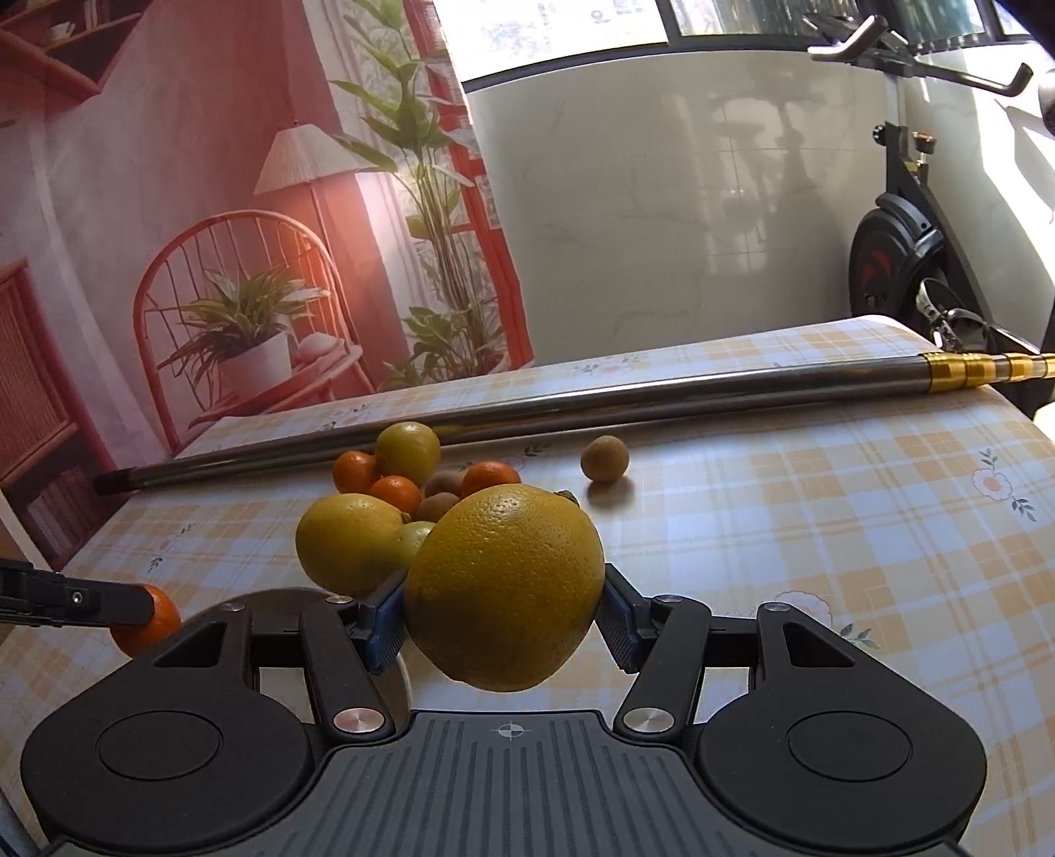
Which is farther away in this picture, the exercise bike at pixel (888, 254) or the large round yellow citrus fruit at pixel (507, 578)?
the exercise bike
Checking: how far is the orange at pixel (357, 468) from my camera right now in inches? Round it.
13in
How far from the large round yellow citrus fruit at pixel (507, 578) is the exercise bike at pixel (888, 254) in inches? Round it.
48in
